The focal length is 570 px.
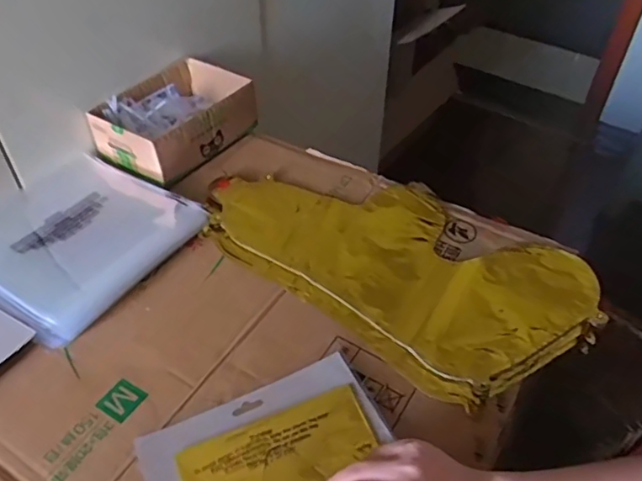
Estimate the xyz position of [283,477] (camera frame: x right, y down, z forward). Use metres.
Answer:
(-0.028, 0.181, 0.434)

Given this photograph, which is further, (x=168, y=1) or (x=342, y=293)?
(x=168, y=1)

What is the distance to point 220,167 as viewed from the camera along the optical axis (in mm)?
760

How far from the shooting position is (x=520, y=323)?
59.1 cm

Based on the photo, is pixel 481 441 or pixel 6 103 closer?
pixel 481 441

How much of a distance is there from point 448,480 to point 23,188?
1.930 feet

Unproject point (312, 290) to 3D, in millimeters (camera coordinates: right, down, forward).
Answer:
(-9, 53, 598)

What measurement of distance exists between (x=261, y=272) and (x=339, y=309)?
100mm

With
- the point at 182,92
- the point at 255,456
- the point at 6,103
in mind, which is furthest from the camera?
the point at 182,92

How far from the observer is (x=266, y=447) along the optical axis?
0.455m

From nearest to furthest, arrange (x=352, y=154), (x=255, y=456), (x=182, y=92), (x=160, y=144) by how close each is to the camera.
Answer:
1. (x=255, y=456)
2. (x=160, y=144)
3. (x=182, y=92)
4. (x=352, y=154)

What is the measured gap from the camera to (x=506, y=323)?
1.930ft

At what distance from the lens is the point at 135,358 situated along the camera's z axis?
536 mm

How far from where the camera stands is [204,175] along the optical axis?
0.750m

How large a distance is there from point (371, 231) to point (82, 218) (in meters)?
0.334

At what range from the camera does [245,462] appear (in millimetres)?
446

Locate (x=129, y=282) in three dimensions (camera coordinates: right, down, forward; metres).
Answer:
(-0.203, 0.044, 0.602)

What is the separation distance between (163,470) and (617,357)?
0.705 metres

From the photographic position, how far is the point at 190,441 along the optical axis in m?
0.479

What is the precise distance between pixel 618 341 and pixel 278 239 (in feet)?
1.889

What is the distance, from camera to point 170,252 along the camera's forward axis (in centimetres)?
63.8

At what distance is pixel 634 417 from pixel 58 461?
0.752m

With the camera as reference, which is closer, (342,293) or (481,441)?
(481,441)
